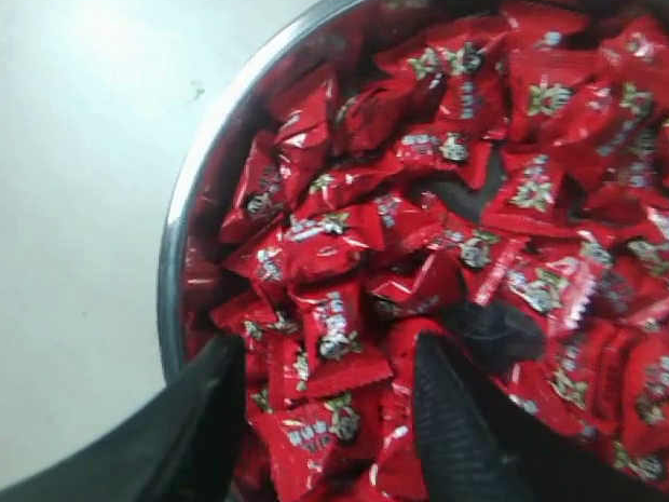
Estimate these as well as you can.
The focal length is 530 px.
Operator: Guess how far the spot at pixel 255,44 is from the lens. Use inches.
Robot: 9.1 inches
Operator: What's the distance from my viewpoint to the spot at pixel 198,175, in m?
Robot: 0.195 metres
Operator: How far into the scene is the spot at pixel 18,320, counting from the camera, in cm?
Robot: 25.2 centimetres
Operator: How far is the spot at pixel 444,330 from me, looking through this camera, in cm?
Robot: 19.2 centimetres
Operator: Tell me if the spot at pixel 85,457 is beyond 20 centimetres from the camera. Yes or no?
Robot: No
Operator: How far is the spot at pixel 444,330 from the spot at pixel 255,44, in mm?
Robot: 146 millimetres
